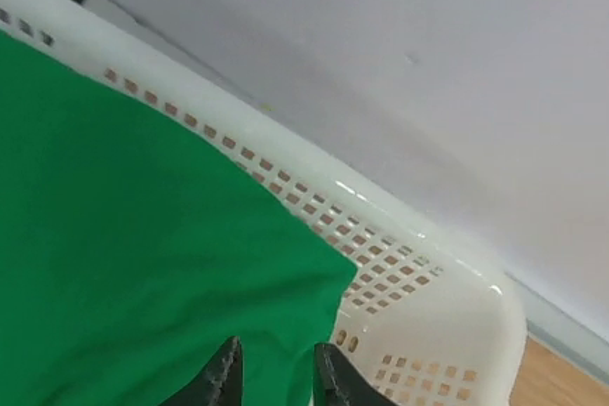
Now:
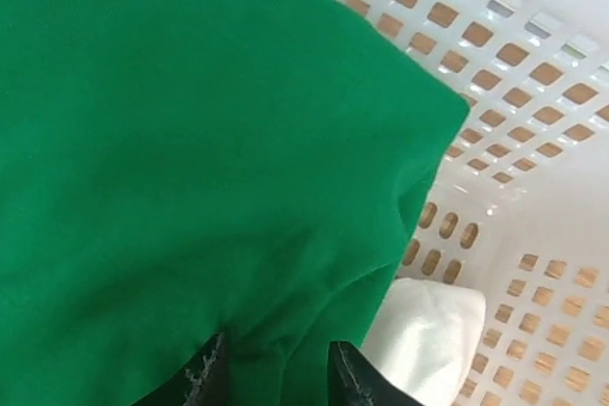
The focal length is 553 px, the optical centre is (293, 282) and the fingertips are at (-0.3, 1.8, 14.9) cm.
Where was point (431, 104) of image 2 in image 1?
[338, 265]
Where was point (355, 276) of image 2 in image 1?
[307, 346]
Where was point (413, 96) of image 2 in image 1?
[328, 266]
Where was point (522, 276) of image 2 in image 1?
[384, 367]
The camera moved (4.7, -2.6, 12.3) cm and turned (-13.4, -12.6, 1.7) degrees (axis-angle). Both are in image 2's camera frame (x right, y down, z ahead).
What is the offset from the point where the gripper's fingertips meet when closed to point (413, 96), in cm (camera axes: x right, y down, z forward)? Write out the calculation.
Same point in image 1: (328, 266)
Lens distortion: small
With the camera's turn undone = (328, 266) rotated by (13.4, 12.6, -1.7) degrees = (456, 126)
Parallax in x = 456 − 413 = 43 px
Pixels from centre = 456 − 293 = 163 px
Depth = (focal length × move right − pixels from centre × move ahead) / parallax = (553 × 4.7 − 163 × 12.3) / 43 = (2599.1 − 2004.9) / 43 = 594.2 / 43 = 13.8 cm
Right of the camera = (x − centre x) × depth / focal length = (413 − 293) × 13.8 / 553 = 3.0 cm
Down from the camera = (y − centre y) × depth / focal length = (96 − 282) × 13.8 / 553 = -4.6 cm
From the fingertips = (right, down, depth) − fingertips = (3.0, -4.6, 13.8) − (-0.3, 1.8, 14.9) = (3.3, -6.4, -1.1) cm
Between the fingers? no
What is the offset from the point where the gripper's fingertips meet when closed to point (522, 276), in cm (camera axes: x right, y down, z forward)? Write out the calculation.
Same point in image 1: (384, 367)
Lens distortion: small
With the camera's turn undone = (384, 367) rotated by (13.4, 12.6, -1.7) degrees = (516, 233)
Parallax in y = 233 − 276 = -43 px
Pixels from centre = 233 − 282 = -49 px
Depth = (focal length × move down − pixels from centre × move ahead) / parallax = (553 × (-2.6) − (-49) × 12.3) / (-43) = (-1437.8 − (-602.7)) / (-43) = -835.1 / (-43) = 19.4 cm
Right of the camera = (x − centre x) × depth / focal length = (522 − 293) × 19.4 / 553 = 8.0 cm
Down from the camera = (y − centre y) × depth / focal length = (276 − 282) × 19.4 / 553 = -0.2 cm
From the fingertips = (right, down, depth) − fingertips = (8.0, -0.2, 19.4) − (-0.3, 1.8, 14.9) = (8.3, -2.0, 4.5) cm
Between the fingers? no
